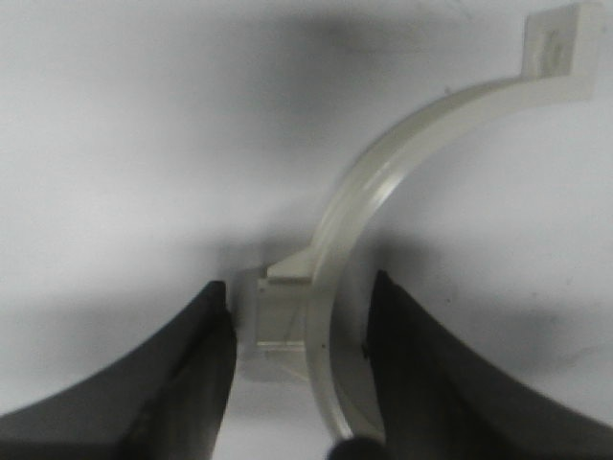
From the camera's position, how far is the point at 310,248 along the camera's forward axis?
123 mm

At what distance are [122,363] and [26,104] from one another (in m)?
0.072

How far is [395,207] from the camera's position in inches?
5.00

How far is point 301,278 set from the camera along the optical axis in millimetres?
120

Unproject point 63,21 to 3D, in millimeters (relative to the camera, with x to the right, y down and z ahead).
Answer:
(-58, -44, 112)

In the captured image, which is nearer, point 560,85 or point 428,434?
point 428,434

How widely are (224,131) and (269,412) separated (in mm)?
82

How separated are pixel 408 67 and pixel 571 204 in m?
0.060

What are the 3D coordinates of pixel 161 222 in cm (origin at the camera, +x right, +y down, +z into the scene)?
(-3.8, 0.4, 12.4)

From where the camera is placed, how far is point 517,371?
0.141m

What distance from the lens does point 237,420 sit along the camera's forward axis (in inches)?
5.43

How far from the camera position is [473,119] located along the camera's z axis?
11.7 cm

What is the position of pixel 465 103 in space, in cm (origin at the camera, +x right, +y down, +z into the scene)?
(3.9, -2.6, 11.6)

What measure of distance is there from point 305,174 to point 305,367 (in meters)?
0.053

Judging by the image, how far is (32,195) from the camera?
120 millimetres

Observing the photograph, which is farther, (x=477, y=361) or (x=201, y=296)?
(x=201, y=296)

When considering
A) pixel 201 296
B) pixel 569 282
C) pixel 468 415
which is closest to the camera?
pixel 468 415

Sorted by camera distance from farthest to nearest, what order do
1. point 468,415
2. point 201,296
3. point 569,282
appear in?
1. point 569,282
2. point 201,296
3. point 468,415

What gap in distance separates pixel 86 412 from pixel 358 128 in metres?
0.087

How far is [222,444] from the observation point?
0.456ft

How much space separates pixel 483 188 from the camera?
128 mm

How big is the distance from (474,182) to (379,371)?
5.6cm

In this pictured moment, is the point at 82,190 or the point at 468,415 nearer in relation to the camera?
the point at 468,415
